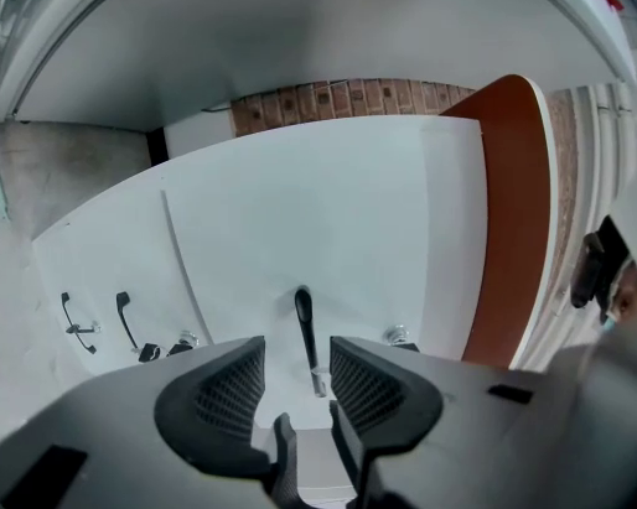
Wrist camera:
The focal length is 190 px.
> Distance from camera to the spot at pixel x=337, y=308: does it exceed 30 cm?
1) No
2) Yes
1) No
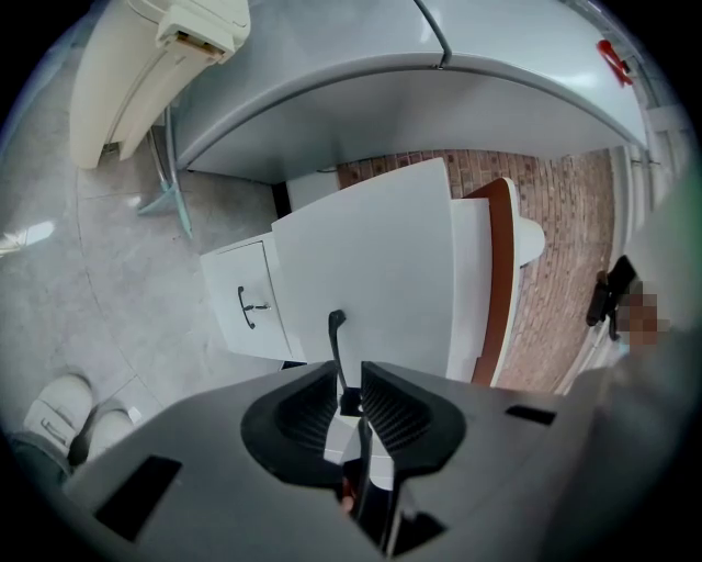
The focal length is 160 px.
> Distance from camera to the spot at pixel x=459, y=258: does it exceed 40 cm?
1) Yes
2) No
2) No
